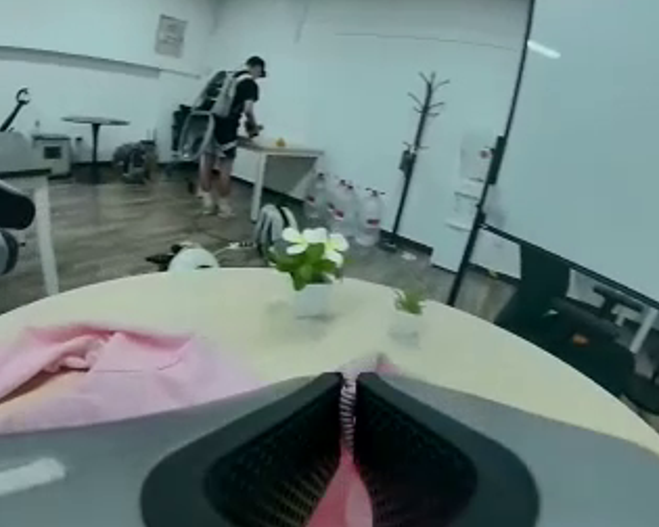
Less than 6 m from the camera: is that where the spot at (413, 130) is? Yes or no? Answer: Yes
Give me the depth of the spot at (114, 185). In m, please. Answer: 3.196 m
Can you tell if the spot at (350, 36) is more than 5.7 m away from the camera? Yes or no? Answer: No
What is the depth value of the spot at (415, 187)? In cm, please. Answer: 292.5 cm
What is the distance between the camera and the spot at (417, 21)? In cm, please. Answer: 255.3 cm
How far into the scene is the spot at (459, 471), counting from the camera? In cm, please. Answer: 6.9 cm
